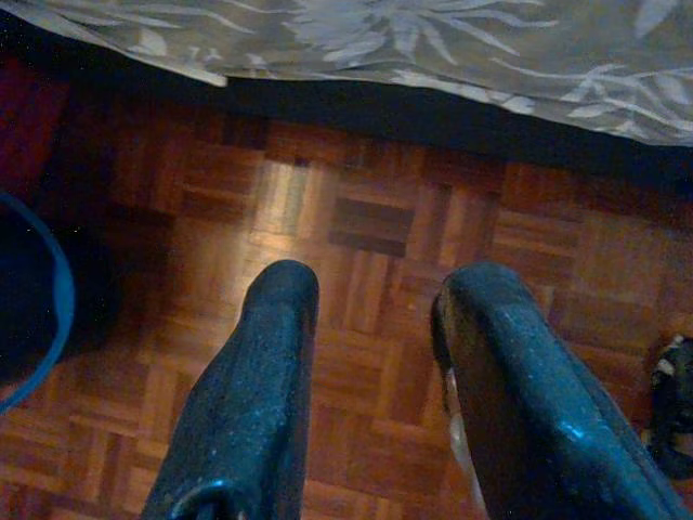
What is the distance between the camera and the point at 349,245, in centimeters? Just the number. 69.1
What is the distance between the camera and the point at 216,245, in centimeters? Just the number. 71.8
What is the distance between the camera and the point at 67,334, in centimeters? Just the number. 56.8
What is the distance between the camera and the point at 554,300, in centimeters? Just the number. 66.5
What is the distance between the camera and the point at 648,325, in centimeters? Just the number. 65.2
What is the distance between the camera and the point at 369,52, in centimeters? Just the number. 38.6
